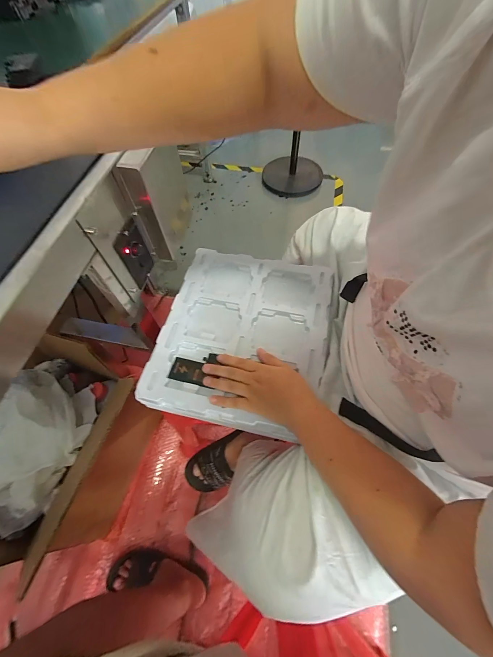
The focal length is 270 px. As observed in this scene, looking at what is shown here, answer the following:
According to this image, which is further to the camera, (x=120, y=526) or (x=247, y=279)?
(x=120, y=526)

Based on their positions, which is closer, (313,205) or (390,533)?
(390,533)

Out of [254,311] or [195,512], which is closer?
[254,311]

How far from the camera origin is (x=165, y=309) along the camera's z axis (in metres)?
1.107

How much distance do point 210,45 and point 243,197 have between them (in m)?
1.333

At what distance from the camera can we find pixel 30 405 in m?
0.579

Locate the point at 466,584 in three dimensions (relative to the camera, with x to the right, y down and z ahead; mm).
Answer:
(151, 175, 186)

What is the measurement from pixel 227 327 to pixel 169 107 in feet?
1.049

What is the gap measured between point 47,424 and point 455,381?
713 mm

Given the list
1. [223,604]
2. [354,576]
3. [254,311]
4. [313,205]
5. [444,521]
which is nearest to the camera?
[444,521]

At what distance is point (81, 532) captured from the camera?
65.2cm

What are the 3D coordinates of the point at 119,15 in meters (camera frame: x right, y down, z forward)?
(-0.444, -1.099, 0.949)

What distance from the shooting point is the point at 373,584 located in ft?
0.907

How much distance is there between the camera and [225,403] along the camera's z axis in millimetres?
403

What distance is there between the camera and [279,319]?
1.628 ft

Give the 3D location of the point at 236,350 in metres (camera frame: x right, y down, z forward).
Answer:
(-0.017, 0.036, 0.451)

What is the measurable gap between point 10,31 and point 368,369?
3.888ft

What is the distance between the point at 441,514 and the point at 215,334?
0.363 metres

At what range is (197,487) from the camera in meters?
0.687

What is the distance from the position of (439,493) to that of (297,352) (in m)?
0.242

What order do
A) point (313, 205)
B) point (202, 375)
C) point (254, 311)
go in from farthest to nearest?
point (313, 205) → point (254, 311) → point (202, 375)

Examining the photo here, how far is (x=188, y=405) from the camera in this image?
41.0cm

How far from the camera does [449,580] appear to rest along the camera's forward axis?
191 mm
